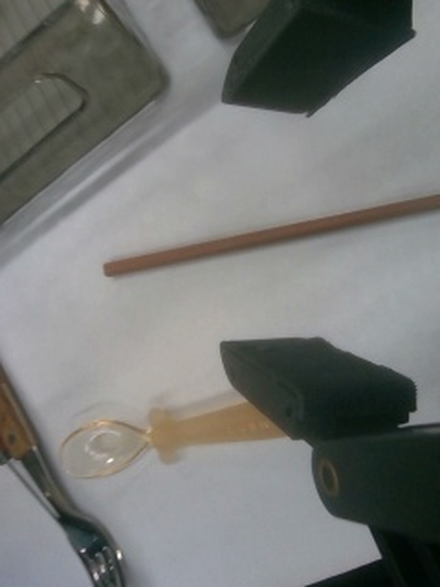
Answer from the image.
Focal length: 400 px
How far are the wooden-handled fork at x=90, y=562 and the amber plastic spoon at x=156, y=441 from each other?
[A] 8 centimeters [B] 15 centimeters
A

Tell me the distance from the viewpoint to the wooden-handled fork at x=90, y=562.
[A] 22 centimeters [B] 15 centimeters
A

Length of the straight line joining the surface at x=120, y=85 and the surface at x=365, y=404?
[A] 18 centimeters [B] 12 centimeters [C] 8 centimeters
A

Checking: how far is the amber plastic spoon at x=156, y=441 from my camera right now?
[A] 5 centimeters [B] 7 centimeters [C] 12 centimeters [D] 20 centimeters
D

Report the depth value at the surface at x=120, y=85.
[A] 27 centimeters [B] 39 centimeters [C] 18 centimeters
C

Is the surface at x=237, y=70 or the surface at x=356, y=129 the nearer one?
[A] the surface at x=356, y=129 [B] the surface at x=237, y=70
B

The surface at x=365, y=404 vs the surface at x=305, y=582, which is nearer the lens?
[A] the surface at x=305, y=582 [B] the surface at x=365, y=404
B

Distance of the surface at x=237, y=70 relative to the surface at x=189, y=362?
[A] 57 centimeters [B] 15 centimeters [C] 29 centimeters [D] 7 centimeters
B

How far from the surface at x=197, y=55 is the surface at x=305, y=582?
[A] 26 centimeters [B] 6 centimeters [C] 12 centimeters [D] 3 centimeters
A

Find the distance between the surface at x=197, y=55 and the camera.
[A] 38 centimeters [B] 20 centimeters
B

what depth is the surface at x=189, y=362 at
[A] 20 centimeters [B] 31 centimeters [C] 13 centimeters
A

